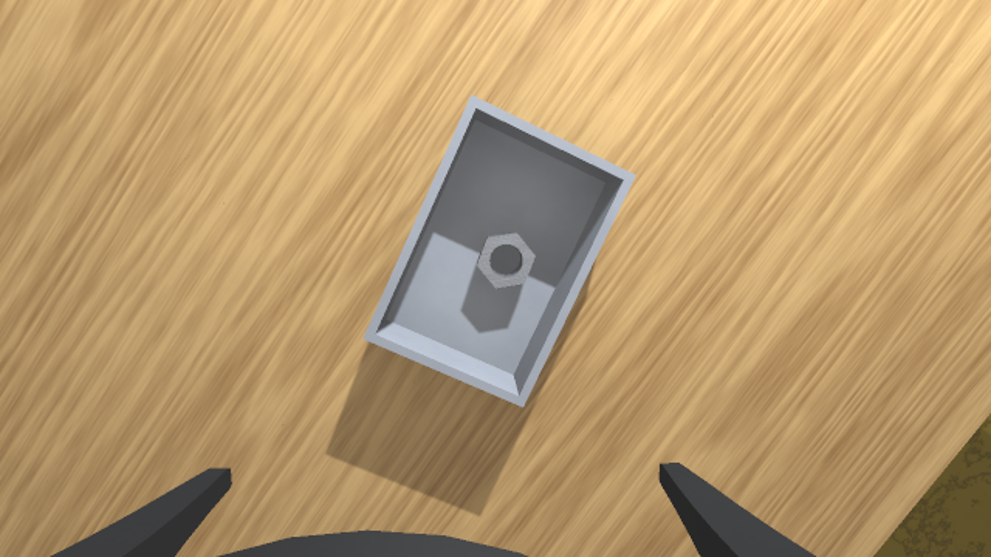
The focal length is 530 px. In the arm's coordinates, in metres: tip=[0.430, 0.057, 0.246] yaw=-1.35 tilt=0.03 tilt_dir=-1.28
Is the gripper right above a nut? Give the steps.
Nut: pixel (517, 273)
Going straight down, the gripper lands at: (462, 285)
Offset right in the image ≈ 0.041 m
Offset up in the image ≈ 0.011 m
Image right, in the arm's axes = (cos(yaw), sin(yaw)) = (cos(-1.35), sin(-1.35)) = (0.219, -0.976)
Image up, in the arm's axes = (-sin(yaw), cos(yaw)) = (0.976, 0.219)
Move = offset right × image right + offset up × image up = 0.041 × (0.219, -0.976) + 0.011 × (0.976, 0.219) = (0.020, -0.038) m
Target = tip + move = (0.430, 0.057) + (0.020, -0.038) = (0.450, 0.019) m
Length of the move = √(0.020² + (-0.038)²) = 0.043 m
Lined up (within 0.02 m)? 0.043 ≥ 0.02, so no
